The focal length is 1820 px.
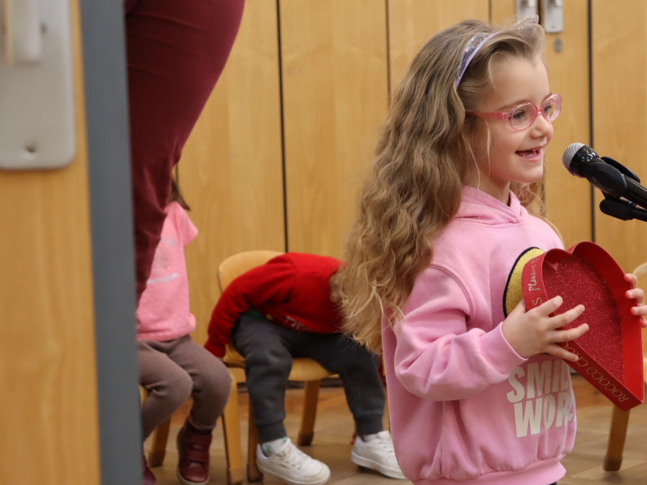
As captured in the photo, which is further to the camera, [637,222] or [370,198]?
[637,222]

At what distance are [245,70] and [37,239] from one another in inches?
250

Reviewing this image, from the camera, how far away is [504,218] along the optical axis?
281 centimetres

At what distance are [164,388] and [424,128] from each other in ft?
8.12

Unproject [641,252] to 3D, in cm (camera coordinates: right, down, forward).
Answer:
(136, 4, 775)

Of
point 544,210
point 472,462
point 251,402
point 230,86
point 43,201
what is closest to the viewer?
point 43,201

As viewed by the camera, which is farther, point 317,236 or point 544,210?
point 317,236

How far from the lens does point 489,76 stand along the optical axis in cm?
277

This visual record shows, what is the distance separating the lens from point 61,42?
43.4 inches

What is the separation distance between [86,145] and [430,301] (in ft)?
4.83

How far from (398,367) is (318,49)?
5.05m

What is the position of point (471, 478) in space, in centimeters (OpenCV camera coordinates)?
(21, 34, 258)

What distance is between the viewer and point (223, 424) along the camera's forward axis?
558cm

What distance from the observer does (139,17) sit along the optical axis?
1.65m

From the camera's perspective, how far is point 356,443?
18.5 feet

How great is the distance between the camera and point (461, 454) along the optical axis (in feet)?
8.40

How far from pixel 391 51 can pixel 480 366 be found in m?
5.27

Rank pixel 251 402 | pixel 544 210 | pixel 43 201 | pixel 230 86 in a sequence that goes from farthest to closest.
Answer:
pixel 230 86, pixel 251 402, pixel 544 210, pixel 43 201

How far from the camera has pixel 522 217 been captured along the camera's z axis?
2.88 metres

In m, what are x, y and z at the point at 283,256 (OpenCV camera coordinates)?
(-0.12, 0.05, 5.76)

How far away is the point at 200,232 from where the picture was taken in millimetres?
7390

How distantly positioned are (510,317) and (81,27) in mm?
1418

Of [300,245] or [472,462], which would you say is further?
[300,245]
